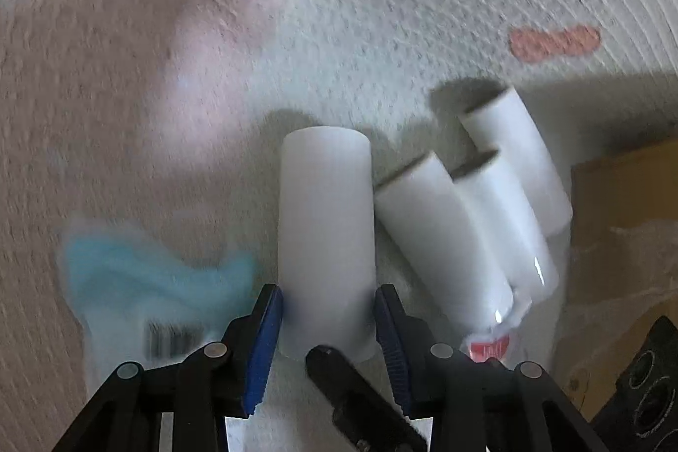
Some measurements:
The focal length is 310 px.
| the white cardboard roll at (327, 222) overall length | 87 mm |
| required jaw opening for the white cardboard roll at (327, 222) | 40 mm |
